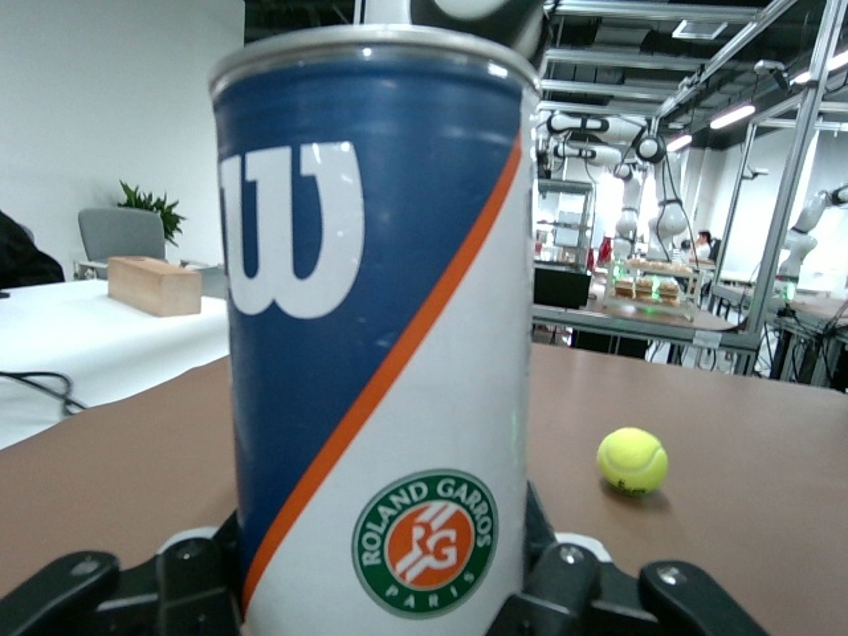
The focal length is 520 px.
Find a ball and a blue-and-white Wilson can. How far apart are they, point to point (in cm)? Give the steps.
Ball: at (631, 456), depth ≈ 52.0 cm
Blue-and-white Wilson can: at (375, 145), depth ≈ 8.3 cm
Offset across the image ≈ 27.1 cm
Depth offset = 52.0 - 8.3 = 43.7 cm
Straight-line distance = √(offset across the image² + depth offset²) = √(27.1² + 43.7²) = 51.4 cm
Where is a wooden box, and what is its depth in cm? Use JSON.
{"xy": [160, 288], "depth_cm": 106.3}
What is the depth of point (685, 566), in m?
0.104
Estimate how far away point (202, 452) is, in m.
0.525
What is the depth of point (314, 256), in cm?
8.6
